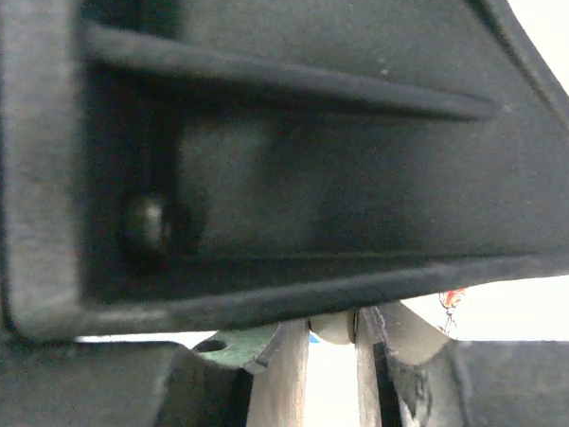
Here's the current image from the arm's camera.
> Judge whether point (547, 47) lies more than 40 inches away from the camera. Return a boolean.
false
> camera-to-point (275, 184) minus camera-to-point (502, 385)?
About 0.9 inches further away.
> What depth does the camera see point (222, 141) at?
About 2.0 inches.
> Give me the range from the camera to point (466, 30).
It's 2.1 inches away.
> Please report the distance between the lens and point (566, 178).
2.2 inches or so.
> How far does point (503, 234) lie from the point of view of this shot?
That's 2.2 inches.
